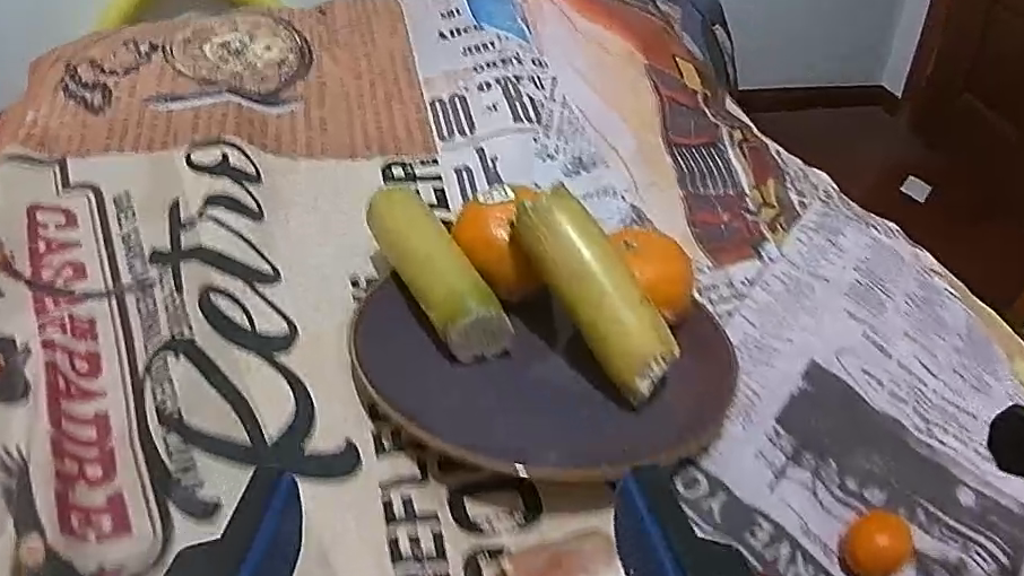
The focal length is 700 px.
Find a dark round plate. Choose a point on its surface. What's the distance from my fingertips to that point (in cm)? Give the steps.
Where the fingertips would meet: at (460, 484), depth ≈ 13.1 cm
Dark round plate: at (529, 412), depth ≈ 31.7 cm
Forward = object depth - fingertip depth = 31.7 - 13.1 = 18.6 cm
Right of the fingertips ≈ 3.2 cm
Down from the fingertips ≈ 1.6 cm
Distance = √(forward² + right² + down²) = √(18.6² + 3.2² + 1.6²) = 18.9 cm
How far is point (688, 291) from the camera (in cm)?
35.7
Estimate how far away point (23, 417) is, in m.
0.28
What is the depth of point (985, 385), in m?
0.35
